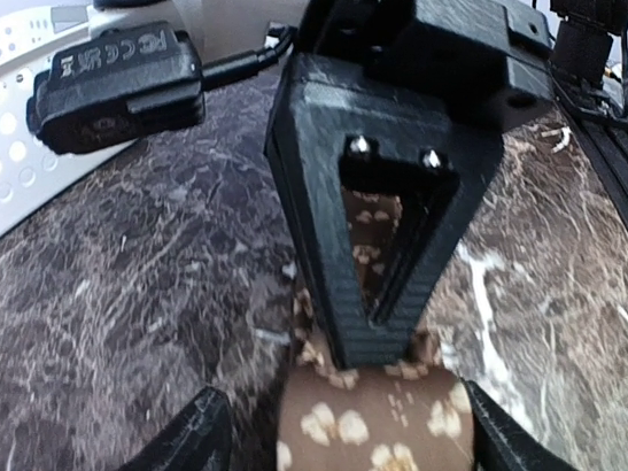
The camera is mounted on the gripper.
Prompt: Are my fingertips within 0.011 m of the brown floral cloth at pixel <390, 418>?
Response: nope

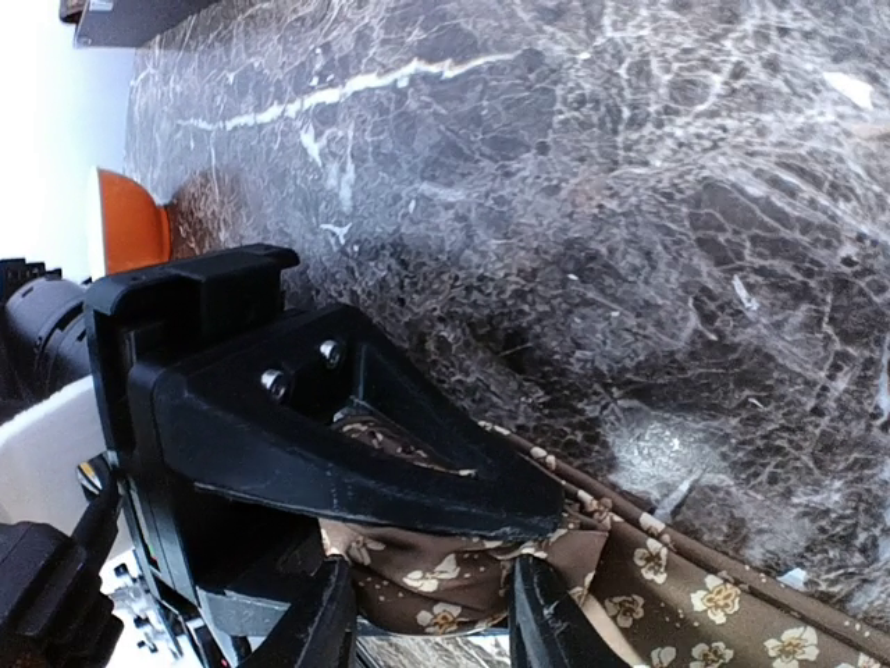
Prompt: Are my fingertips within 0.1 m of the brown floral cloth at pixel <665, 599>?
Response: yep

